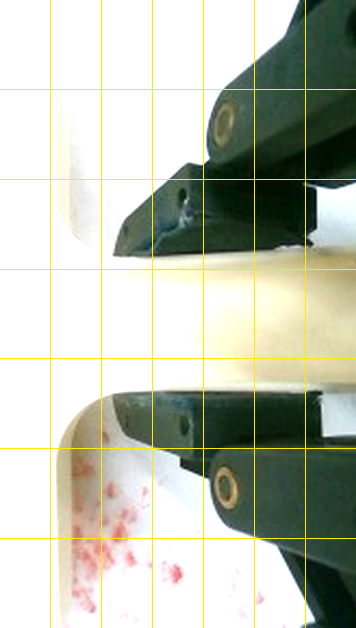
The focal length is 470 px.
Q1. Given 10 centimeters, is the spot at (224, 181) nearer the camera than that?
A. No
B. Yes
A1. B.

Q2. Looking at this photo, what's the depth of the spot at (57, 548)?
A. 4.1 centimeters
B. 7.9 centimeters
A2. B.

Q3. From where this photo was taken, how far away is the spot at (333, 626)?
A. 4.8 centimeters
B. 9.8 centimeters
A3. A.

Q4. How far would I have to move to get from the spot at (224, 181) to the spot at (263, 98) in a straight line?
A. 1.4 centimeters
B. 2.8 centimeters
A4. A.

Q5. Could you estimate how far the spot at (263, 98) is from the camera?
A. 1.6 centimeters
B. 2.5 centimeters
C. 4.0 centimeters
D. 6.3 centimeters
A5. D.

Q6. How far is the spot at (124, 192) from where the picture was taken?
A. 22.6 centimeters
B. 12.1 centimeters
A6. B.

